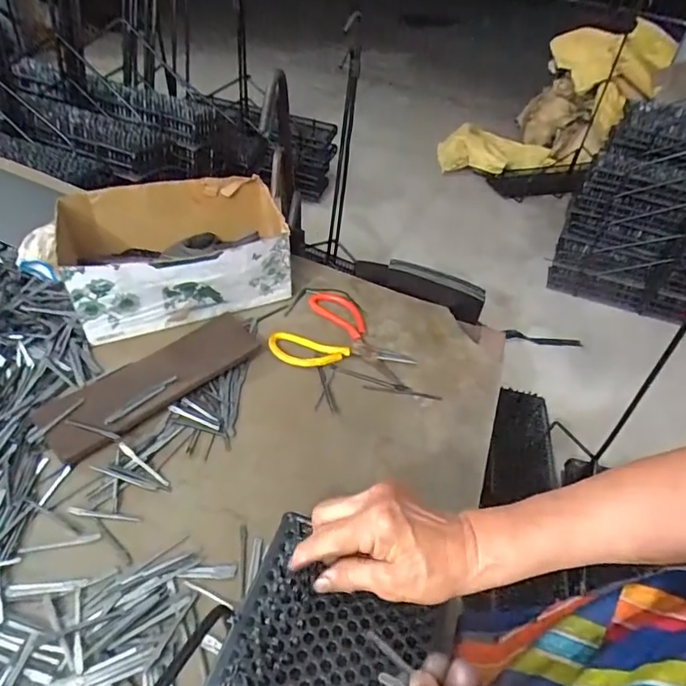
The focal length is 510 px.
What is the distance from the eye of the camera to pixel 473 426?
1.986ft

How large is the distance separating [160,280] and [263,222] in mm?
231

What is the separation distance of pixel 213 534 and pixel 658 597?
14.84 inches

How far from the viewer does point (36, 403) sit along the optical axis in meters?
0.573

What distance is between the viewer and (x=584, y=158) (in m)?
1.980

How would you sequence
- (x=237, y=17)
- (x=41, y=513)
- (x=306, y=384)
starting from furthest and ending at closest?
(x=237, y=17) → (x=306, y=384) → (x=41, y=513)

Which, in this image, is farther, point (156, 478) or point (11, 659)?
point (156, 478)

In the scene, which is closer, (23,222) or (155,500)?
(155,500)

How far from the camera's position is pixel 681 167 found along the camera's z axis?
1.324m

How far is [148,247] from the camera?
78.3cm

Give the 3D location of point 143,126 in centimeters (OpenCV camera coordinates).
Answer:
(-51.7, -56.3, 132.5)

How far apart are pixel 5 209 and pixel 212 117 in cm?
65.6

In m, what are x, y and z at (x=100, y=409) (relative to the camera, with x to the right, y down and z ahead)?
(-0.266, 0.073, 0.560)

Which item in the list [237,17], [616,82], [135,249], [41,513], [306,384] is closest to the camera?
[41,513]

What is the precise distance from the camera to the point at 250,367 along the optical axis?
24.97 inches

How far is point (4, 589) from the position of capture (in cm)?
43.0

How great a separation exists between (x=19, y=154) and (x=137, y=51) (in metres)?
0.688

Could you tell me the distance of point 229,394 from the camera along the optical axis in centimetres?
60.5

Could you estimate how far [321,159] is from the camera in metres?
2.181

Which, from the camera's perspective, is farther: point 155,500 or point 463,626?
point 155,500

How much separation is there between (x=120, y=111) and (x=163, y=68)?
309 mm

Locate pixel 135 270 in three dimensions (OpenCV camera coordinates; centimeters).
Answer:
(-24.6, -8.6, 60.7)

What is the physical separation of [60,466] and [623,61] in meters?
1.948
